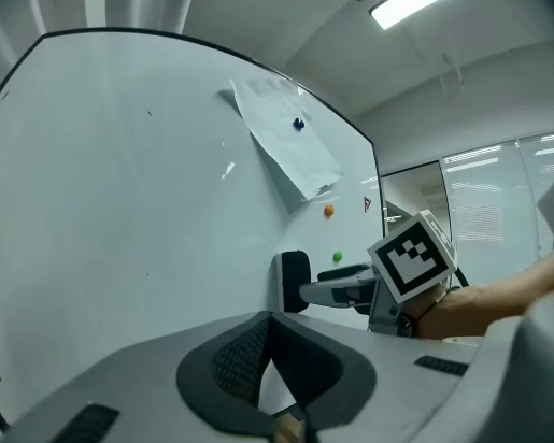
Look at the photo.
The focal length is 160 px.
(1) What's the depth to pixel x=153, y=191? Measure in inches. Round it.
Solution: approx. 8 in
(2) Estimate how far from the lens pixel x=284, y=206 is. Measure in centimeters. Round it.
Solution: approx. 32 cm
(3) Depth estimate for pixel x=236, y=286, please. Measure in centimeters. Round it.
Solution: approx. 25 cm
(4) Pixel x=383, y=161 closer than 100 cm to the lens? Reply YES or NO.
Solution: NO
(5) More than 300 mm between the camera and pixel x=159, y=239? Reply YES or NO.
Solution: NO
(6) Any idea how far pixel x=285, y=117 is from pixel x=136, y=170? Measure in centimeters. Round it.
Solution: approx. 33 cm
